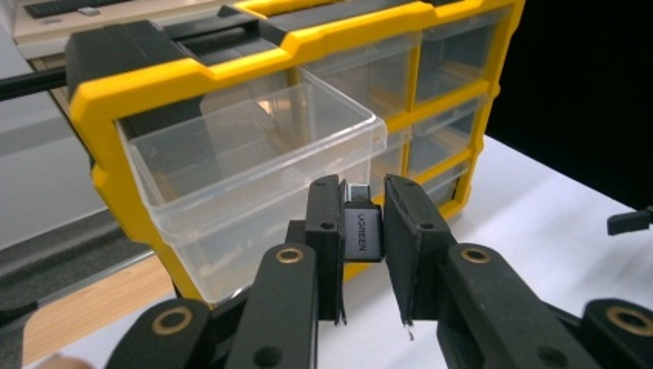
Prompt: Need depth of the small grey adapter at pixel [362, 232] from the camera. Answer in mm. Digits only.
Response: 100

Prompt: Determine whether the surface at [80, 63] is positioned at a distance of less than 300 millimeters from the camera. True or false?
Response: true

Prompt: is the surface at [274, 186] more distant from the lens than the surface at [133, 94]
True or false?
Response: false

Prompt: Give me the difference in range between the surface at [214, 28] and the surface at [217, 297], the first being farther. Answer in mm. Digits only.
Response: 64

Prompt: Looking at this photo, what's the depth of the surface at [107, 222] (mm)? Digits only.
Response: 1361

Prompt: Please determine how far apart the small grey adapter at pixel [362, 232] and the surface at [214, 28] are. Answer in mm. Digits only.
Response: 219

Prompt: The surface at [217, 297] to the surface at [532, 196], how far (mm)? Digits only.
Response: 527

